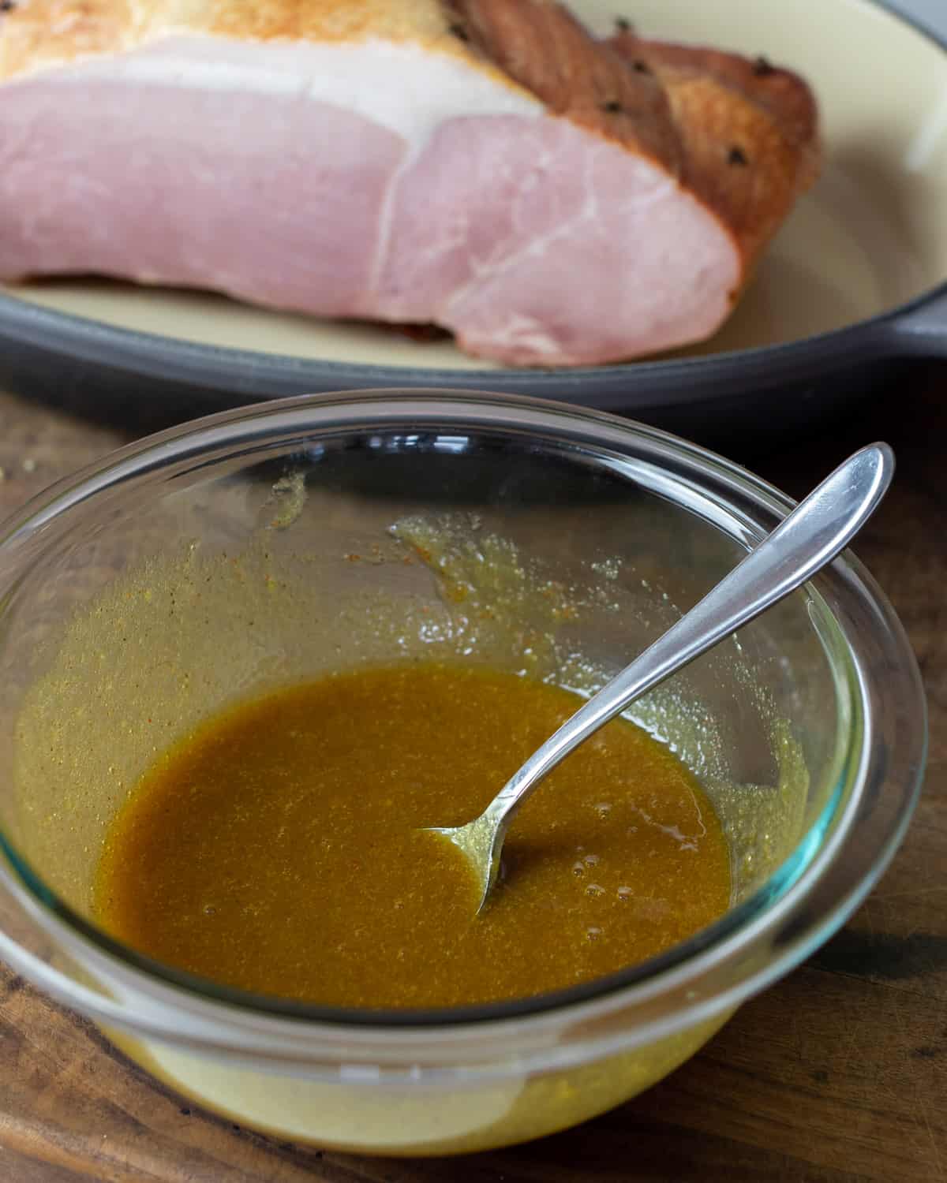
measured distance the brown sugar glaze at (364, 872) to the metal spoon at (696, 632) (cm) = 8.1
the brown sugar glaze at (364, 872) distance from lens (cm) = 41.6
